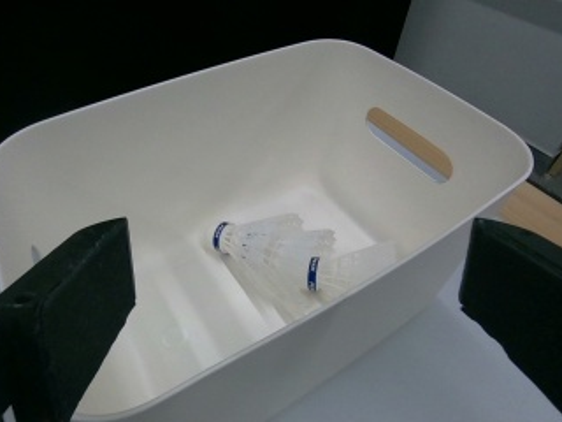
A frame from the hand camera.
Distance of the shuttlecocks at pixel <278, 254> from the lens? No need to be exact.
0.28 m
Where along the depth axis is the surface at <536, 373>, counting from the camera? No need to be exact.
0.07 m
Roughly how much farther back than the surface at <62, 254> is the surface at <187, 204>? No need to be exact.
0.25 m
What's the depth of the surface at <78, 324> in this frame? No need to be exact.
0.07 m
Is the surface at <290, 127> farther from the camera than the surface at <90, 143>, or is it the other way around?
The surface at <290, 127>
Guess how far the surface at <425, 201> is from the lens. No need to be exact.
0.29 m
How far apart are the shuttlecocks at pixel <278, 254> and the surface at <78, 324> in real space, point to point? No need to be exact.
0.22 m
